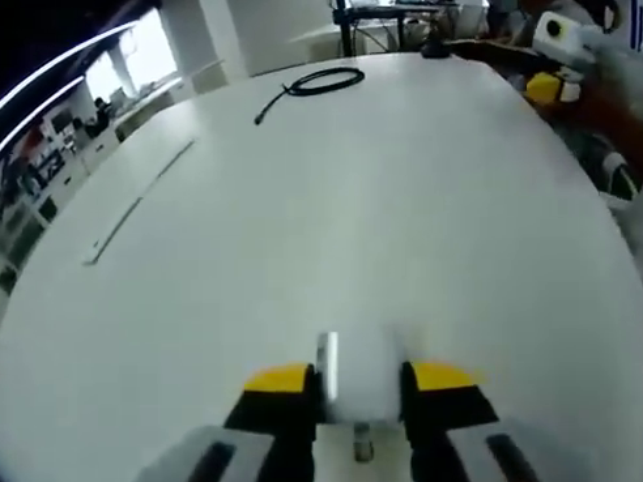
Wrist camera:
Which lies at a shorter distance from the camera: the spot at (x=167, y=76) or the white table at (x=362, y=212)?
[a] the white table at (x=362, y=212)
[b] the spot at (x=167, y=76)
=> a
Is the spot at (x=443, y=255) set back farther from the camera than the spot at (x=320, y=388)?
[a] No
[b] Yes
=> b
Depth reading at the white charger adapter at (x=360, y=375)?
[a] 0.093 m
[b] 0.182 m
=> a
